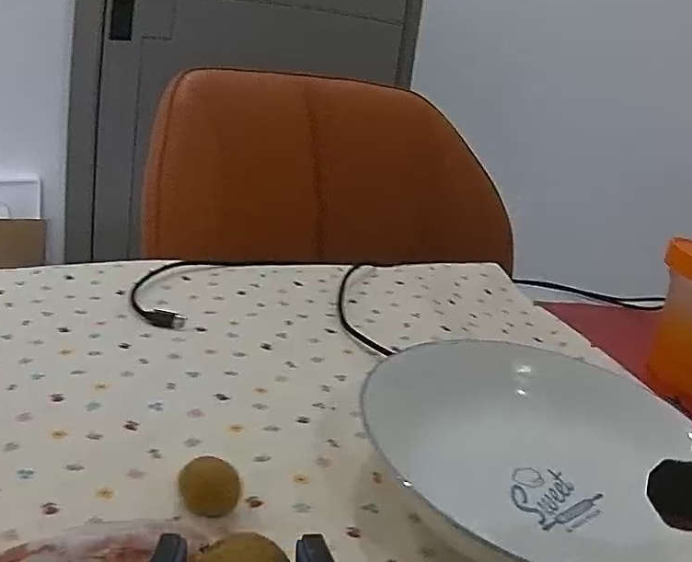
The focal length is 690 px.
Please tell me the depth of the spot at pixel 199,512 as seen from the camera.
It's about 26.9 cm away.
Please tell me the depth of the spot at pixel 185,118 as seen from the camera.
It's about 63.9 cm away.
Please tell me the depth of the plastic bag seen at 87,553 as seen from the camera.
It's about 18.8 cm away.
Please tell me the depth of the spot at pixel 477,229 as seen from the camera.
It's about 83.1 cm away.
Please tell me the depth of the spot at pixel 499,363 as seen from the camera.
It's about 39.4 cm away.
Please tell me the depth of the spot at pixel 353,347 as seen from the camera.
It's about 45.2 cm away.
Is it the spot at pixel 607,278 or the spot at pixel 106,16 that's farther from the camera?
The spot at pixel 106,16, it's more distant.
